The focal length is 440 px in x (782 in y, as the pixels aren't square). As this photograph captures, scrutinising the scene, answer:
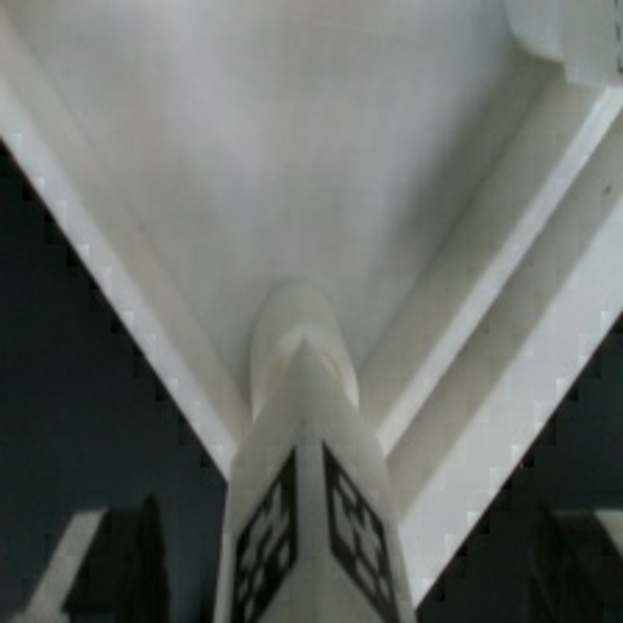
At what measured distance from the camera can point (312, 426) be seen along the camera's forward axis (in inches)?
3.76

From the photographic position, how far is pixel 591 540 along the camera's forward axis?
7.3cm

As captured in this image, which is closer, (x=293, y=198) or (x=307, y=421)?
(x=307, y=421)

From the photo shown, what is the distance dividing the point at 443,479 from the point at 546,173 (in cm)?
6.4

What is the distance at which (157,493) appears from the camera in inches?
6.27

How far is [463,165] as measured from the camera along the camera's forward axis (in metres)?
0.15

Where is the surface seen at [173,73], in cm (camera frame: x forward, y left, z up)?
(13.3, 4.3, 4.0)

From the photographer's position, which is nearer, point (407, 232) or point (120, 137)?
point (120, 137)

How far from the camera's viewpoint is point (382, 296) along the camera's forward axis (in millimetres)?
158

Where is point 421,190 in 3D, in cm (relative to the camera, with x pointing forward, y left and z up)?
(15.4, -3.7, 2.3)

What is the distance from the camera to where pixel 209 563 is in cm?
16.9

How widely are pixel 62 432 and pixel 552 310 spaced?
16.5 centimetres

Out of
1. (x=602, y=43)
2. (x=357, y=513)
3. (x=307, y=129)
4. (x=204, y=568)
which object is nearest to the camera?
(x=357, y=513)

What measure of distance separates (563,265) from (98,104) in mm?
149

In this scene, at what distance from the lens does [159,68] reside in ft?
0.43

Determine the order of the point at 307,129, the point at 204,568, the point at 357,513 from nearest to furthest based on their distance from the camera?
the point at 357,513, the point at 307,129, the point at 204,568

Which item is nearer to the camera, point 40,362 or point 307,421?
point 307,421

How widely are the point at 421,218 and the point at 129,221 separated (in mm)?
97

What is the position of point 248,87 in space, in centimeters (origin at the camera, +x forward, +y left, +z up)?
(13.8, 2.1, 3.9)

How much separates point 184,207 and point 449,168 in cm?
9.0

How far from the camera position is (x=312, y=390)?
103mm

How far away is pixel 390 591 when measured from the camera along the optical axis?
0.09m

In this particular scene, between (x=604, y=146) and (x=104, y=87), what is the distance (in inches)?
6.42
